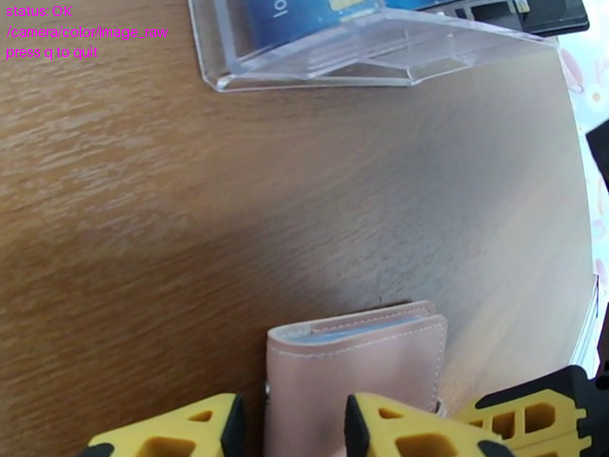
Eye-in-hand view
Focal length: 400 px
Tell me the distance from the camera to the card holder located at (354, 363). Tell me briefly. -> Somewhere near 9.3 centimeters.
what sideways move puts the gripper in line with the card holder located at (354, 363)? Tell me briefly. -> Roughly 1.1 centimeters to the right.
